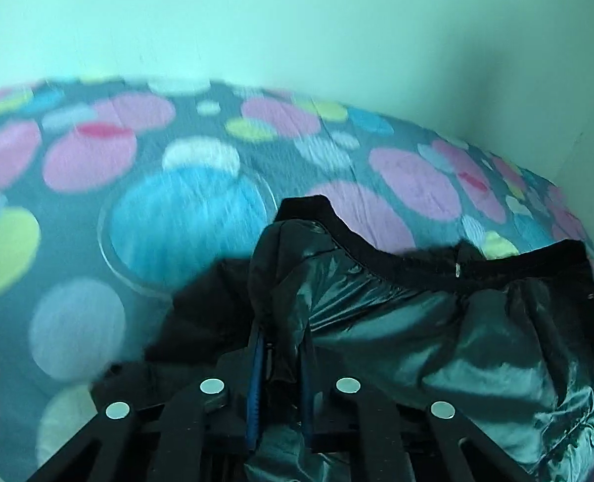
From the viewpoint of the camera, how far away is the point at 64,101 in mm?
333

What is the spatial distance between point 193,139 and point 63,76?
37.4 cm

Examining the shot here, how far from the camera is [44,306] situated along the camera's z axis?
158mm

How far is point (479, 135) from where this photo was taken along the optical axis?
0.639 meters

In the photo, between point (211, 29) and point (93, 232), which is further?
point (211, 29)

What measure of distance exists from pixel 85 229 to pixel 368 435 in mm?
255

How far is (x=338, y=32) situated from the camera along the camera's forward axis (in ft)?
1.460

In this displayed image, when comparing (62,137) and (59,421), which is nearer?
(59,421)

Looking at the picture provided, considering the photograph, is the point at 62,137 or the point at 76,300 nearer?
the point at 76,300

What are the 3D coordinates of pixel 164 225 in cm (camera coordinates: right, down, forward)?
(-11.1, -1.4, 24.0)

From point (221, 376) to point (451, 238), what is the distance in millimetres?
342

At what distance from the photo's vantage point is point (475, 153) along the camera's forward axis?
23.55 inches

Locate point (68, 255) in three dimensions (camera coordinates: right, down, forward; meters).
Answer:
(-0.181, 0.010, 0.193)

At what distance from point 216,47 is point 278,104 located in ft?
0.516

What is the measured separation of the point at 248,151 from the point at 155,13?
330 millimetres

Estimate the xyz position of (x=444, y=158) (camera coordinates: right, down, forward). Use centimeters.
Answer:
(27.4, -15.5, 50.6)

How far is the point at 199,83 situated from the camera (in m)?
0.451

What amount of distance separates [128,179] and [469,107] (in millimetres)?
696

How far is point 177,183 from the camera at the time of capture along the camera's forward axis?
0.276 m

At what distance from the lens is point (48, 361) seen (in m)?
0.135

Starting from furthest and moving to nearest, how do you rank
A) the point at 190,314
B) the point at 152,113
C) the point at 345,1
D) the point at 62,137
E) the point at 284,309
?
the point at 345,1 → the point at 152,113 → the point at 62,137 → the point at 190,314 → the point at 284,309

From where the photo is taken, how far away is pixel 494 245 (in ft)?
1.213

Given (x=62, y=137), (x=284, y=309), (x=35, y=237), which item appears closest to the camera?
(x=284, y=309)
